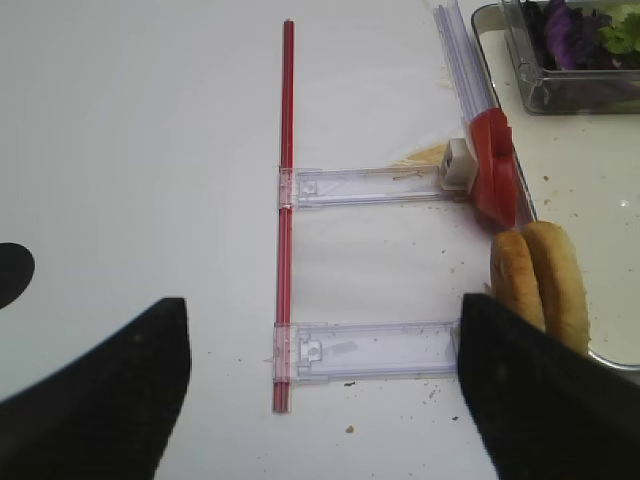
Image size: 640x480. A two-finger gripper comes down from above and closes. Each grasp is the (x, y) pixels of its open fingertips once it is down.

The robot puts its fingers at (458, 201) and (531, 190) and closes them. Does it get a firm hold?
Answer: Yes

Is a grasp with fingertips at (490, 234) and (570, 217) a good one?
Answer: No

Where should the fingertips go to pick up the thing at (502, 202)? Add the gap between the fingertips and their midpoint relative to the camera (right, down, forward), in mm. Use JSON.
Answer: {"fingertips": [[436, 175], [518, 142]], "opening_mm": 72, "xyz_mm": [118, -43, 370]}

